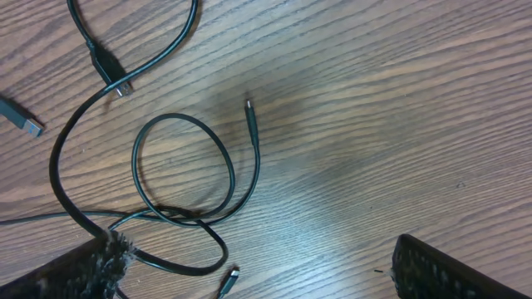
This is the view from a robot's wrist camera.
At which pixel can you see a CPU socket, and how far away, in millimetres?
Not found
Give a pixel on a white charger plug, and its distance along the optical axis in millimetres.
White charger plug not visible
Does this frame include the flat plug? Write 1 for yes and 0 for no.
1
